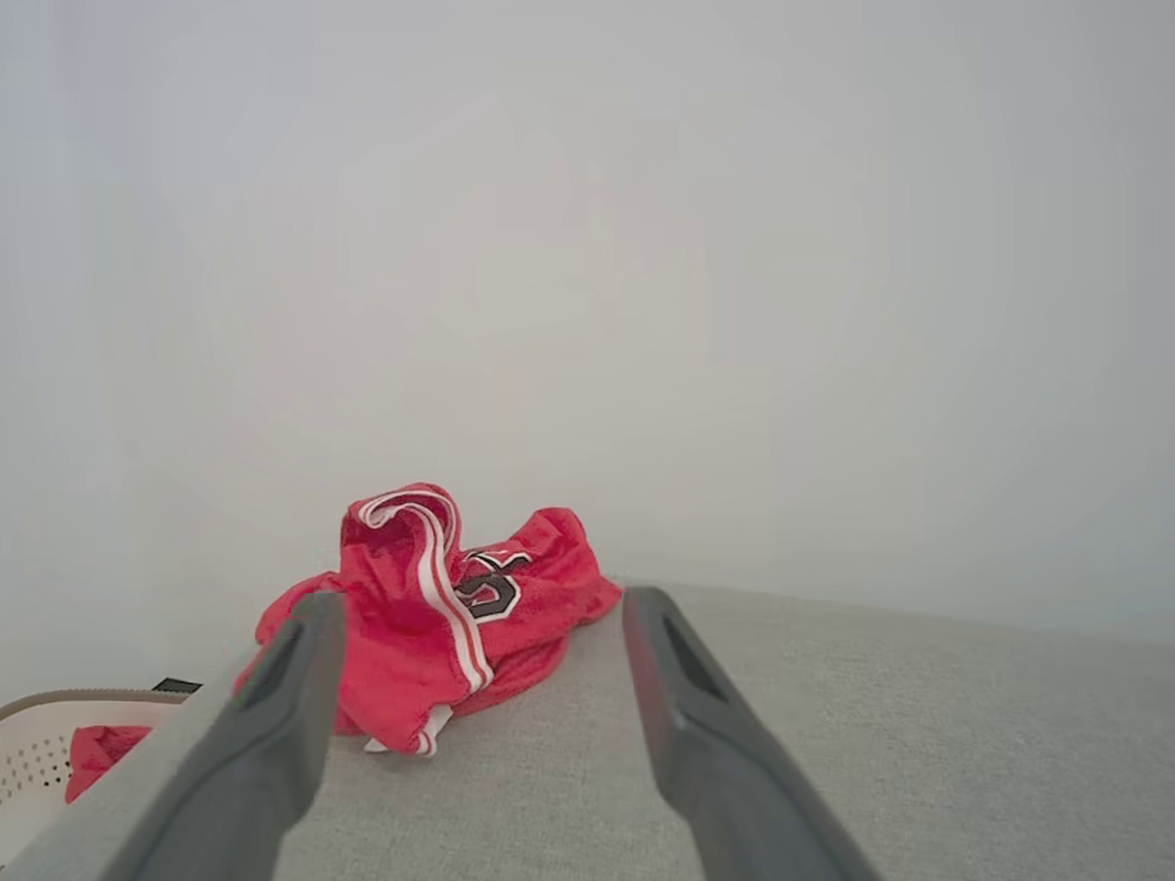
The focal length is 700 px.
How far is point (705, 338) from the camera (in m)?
0.64
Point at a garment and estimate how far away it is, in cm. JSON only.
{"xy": [461, 617], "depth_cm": 37.0}
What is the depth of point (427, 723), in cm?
33.2
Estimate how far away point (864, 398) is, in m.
0.62
